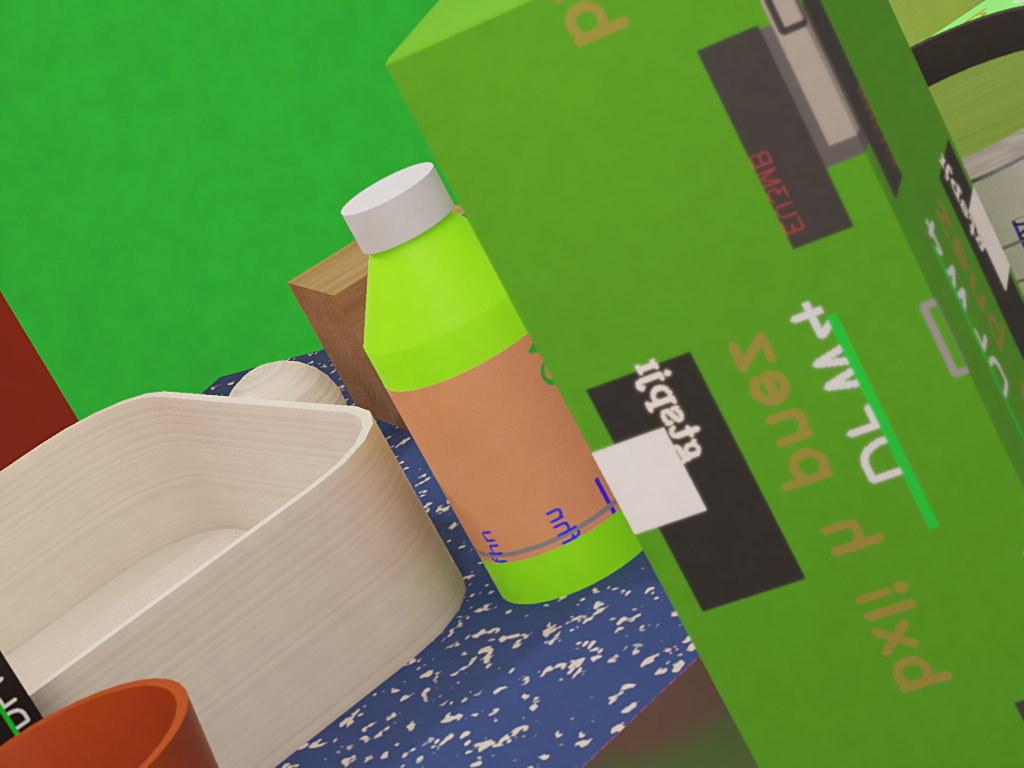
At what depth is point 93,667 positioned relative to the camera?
0.68 meters

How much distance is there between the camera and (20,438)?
119.1cm

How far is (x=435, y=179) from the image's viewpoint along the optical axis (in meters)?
0.70

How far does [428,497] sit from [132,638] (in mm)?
186

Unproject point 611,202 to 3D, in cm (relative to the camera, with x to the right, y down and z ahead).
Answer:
(1.8, -3.2, 43.3)

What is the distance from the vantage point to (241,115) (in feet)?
13.99

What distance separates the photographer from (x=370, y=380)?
36.77 inches

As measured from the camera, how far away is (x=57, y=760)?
59.5 cm

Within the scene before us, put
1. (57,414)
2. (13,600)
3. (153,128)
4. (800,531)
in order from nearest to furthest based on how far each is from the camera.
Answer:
(800,531) < (13,600) < (57,414) < (153,128)

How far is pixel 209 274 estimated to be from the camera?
4.26 meters

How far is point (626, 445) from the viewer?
0.45 metres

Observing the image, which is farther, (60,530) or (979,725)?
(60,530)

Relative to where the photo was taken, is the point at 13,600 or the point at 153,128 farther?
the point at 153,128

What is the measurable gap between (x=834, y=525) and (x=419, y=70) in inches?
4.46

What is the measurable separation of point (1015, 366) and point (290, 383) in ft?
1.55

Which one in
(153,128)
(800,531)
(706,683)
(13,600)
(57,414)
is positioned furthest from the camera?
(153,128)

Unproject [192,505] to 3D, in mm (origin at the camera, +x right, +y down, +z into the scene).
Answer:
(-121, 46, 921)

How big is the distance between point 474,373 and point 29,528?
0.918ft

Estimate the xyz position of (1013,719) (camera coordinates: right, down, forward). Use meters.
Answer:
(0.095, 0.063, 0.460)

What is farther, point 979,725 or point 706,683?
point 706,683

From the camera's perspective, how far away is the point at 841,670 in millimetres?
464

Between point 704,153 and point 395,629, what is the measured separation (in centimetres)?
33.1

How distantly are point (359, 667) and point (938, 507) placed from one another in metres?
0.31
